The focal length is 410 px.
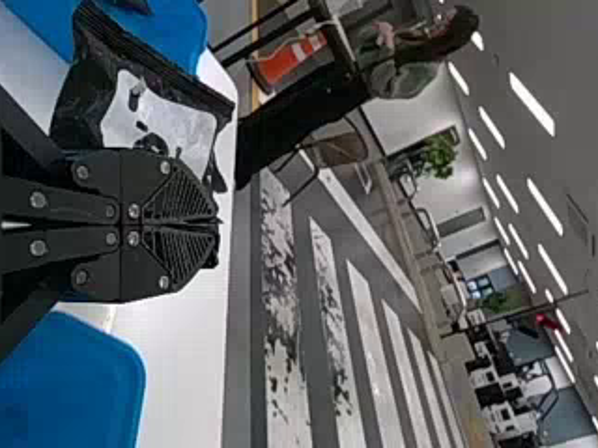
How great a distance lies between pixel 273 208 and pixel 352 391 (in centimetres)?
135.5

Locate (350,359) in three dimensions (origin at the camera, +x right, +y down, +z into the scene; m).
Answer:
(0.379, 0.985, 2.925)

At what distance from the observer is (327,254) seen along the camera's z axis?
3470 millimetres

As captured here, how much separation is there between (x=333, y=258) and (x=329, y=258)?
11.2 centimetres

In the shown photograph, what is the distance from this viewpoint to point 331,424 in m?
2.273

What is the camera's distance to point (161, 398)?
40.0 cm

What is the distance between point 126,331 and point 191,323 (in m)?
0.096

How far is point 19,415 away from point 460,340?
673.8cm

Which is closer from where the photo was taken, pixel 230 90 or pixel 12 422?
pixel 12 422

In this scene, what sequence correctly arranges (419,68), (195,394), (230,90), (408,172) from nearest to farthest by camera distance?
(195,394) → (230,90) → (419,68) → (408,172)

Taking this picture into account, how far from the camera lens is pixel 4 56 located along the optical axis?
406mm

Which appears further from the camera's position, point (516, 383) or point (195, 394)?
point (516, 383)

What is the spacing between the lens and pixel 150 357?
40.8cm

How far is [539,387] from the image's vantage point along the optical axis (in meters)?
6.551

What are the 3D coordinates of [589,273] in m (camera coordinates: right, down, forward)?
(3.654, 0.626, 4.729)

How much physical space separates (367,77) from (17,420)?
1859 millimetres

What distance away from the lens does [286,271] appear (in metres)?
2.618

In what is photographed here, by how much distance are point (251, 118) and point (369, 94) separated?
61.7cm

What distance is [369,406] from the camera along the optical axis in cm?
285.6

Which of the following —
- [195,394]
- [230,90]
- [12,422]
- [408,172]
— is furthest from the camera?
[408,172]

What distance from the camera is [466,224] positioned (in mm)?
7968

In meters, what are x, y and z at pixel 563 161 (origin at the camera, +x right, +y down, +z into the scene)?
(3.082, -0.732, 4.414)

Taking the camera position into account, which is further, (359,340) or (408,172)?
(408,172)
